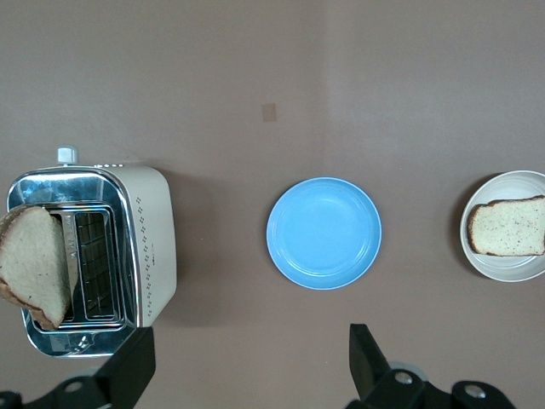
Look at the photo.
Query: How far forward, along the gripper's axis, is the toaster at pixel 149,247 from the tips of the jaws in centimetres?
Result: 28.6
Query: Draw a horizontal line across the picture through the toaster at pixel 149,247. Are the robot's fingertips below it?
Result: yes
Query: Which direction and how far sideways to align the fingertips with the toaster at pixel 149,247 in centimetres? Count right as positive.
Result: -16.3
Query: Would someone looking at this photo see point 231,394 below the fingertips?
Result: yes
